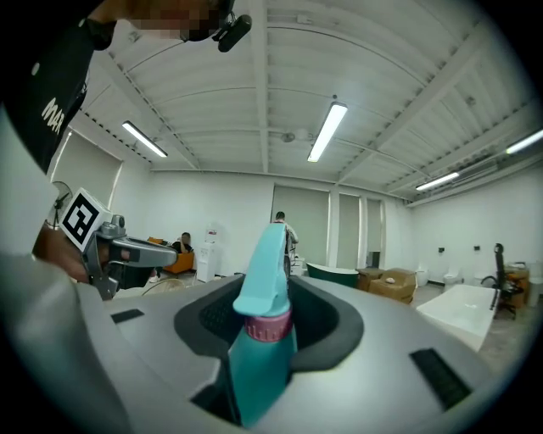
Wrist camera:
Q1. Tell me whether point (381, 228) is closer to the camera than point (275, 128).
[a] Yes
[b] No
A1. b

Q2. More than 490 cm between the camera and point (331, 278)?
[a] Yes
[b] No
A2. b

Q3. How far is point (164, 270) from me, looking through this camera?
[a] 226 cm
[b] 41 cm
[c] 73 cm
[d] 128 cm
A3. a

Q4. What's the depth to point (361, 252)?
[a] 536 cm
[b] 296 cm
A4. b

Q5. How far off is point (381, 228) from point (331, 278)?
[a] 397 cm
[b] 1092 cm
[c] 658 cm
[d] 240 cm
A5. d

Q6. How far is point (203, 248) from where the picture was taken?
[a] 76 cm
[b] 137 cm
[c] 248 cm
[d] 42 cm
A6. c

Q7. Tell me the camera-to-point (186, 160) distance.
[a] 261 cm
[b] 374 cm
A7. a

